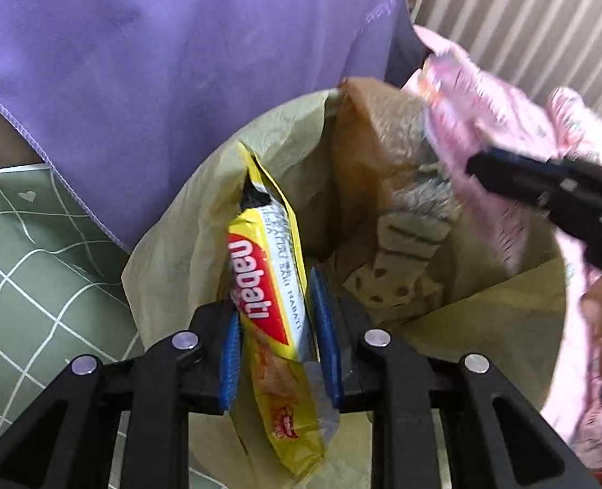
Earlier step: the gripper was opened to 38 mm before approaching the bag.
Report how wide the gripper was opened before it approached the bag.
38 mm
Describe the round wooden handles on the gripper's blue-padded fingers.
No wooden handles; the fingers are black.
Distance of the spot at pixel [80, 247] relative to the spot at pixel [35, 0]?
~6.5 inches.
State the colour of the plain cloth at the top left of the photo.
The plain cloth is purple.
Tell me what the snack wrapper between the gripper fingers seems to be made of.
Thin, shiny plastic film
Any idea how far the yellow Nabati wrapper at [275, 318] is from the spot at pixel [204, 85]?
~5.5 inches.
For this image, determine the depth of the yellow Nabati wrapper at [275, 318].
~3.9 inches.
